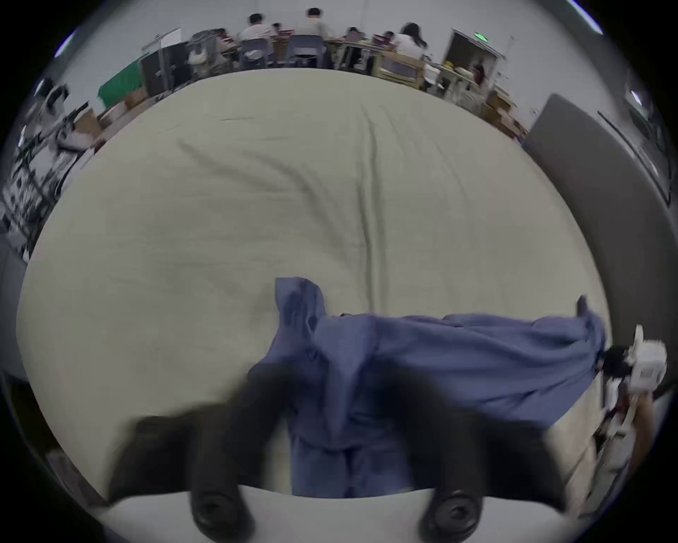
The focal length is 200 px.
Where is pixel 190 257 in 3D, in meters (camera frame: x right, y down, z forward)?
(-0.131, -0.013, 0.146)

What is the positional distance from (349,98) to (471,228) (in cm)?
43.3

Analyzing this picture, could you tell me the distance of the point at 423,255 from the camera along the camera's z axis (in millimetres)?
182

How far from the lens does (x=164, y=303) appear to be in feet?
0.412

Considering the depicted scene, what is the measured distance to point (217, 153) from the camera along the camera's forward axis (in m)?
0.212

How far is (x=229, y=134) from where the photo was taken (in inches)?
9.39

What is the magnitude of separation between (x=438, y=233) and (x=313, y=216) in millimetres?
132

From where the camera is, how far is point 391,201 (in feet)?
0.677

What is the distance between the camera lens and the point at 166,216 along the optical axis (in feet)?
0.525

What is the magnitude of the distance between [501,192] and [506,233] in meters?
0.135

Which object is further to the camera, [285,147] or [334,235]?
[285,147]

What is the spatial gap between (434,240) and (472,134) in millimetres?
570

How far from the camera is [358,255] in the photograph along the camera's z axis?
0.170 m

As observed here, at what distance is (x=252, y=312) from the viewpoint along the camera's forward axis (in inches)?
5.42

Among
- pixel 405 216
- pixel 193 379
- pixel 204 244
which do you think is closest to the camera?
pixel 193 379

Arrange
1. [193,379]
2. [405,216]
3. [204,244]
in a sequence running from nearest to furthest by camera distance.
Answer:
[193,379]
[204,244]
[405,216]

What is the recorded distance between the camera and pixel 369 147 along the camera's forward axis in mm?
254

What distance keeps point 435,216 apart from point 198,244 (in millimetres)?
248

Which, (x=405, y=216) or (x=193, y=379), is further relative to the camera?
(x=405, y=216)

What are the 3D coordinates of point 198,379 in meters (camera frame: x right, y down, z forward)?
(-0.102, 0.078, 0.109)

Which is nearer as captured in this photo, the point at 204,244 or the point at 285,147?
the point at 204,244

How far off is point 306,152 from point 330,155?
31mm

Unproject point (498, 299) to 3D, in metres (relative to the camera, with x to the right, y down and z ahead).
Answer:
(0.177, 0.031, 0.177)
